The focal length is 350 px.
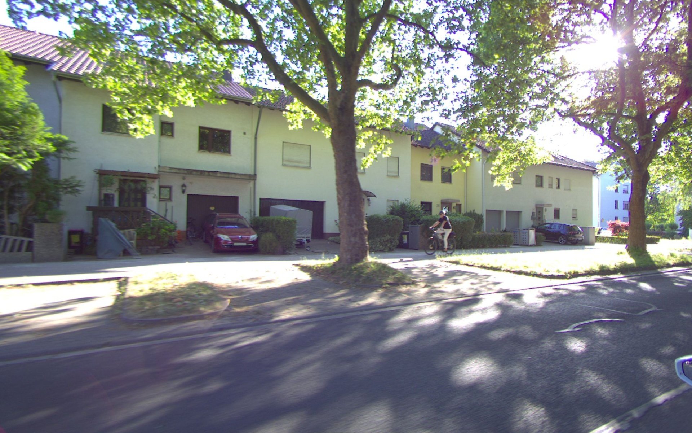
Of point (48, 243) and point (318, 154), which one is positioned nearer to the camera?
point (48, 243)

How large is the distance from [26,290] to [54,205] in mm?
6321

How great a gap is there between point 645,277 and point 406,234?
414 inches

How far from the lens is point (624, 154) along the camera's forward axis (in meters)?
16.8

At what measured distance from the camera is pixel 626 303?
666 centimetres

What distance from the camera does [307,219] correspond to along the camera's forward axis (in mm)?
17069

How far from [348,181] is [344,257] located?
1772 millimetres

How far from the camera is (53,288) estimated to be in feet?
22.3

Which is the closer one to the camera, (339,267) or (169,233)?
(339,267)

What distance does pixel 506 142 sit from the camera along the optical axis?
19.5 m

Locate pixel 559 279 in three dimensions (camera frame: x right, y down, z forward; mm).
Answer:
(5355, 1457, 9007)

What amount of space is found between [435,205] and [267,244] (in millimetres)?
16582

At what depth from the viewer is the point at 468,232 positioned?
800 inches

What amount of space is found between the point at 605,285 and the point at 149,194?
16.1 metres

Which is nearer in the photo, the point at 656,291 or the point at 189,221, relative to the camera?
the point at 656,291

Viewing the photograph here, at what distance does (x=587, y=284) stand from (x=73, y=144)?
50.8 ft

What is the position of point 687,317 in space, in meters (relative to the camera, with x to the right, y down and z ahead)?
(5.54, 1.54, 5.81)

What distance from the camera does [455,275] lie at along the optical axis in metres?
9.30

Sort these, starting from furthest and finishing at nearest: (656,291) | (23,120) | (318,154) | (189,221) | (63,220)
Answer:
(318,154) → (189,221) → (63,220) → (23,120) → (656,291)

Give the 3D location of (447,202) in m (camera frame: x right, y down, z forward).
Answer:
(7.83, -1.23, 28.03)

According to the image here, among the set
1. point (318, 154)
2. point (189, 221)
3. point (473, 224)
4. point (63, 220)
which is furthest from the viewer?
point (473, 224)

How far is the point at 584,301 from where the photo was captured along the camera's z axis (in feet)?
22.0

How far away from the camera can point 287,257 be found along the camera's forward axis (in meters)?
12.2
